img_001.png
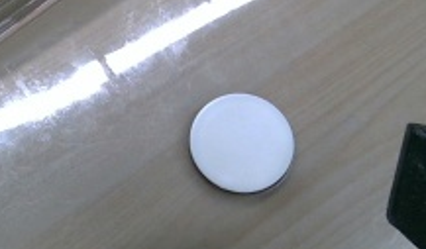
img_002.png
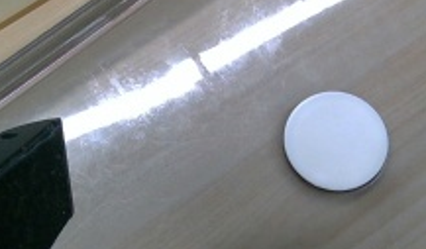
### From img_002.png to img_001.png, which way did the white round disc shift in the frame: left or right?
left

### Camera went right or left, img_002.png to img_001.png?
right

